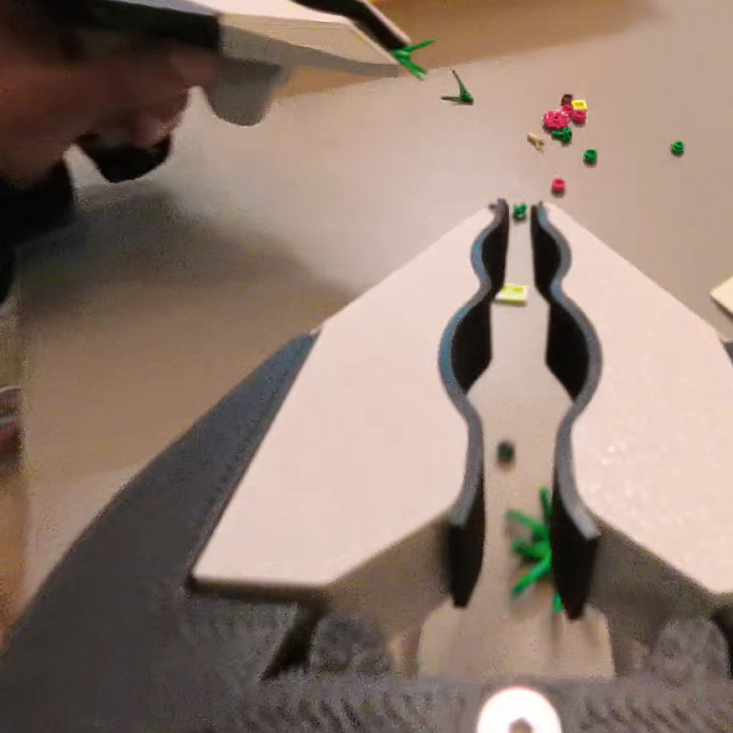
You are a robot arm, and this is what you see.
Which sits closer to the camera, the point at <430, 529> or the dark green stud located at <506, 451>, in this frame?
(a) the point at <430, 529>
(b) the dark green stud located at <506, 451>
a
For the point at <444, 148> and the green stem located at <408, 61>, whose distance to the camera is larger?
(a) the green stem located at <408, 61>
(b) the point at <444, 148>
b
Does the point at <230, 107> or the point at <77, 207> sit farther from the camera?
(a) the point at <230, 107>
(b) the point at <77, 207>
b
